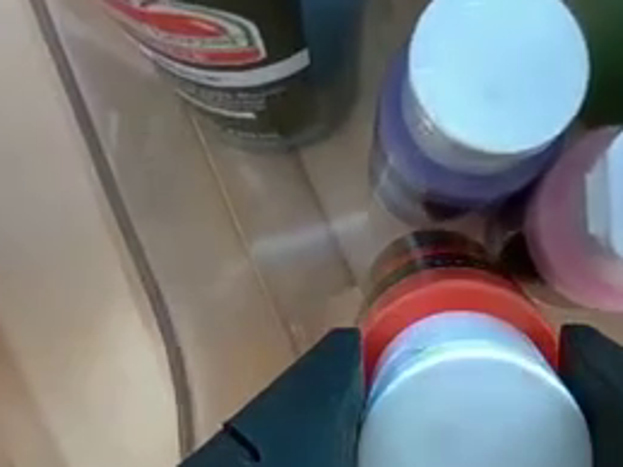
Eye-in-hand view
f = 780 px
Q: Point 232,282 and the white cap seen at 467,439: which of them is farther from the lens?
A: Point 232,282
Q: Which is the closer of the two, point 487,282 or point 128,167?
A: Point 487,282
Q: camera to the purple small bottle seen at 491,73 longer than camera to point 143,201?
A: No
